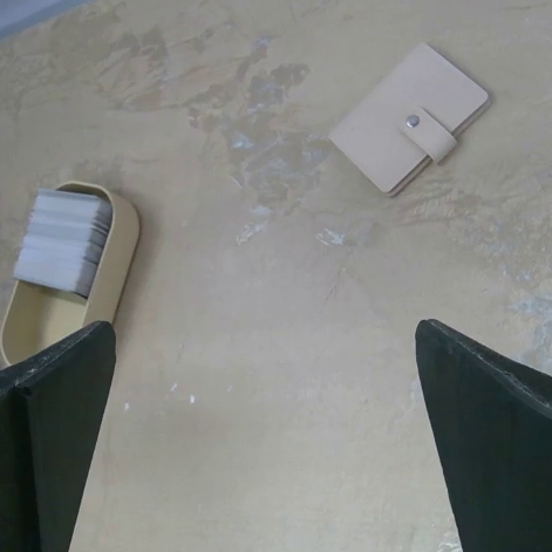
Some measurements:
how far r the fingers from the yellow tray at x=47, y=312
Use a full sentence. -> Measured from the fingertips, the yellow tray at x=47, y=312 is 439 mm away.
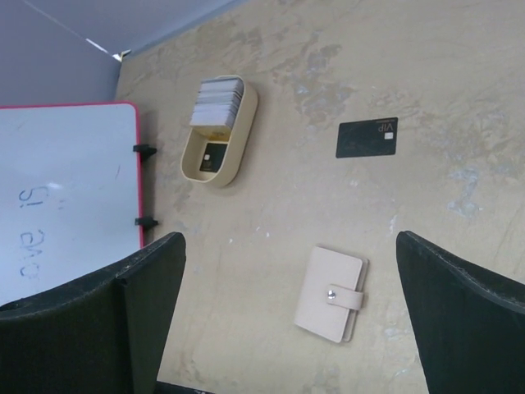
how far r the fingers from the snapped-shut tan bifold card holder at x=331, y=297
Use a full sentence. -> Measured from the fingertips, the snapped-shut tan bifold card holder at x=331, y=297 is 326 mm away.
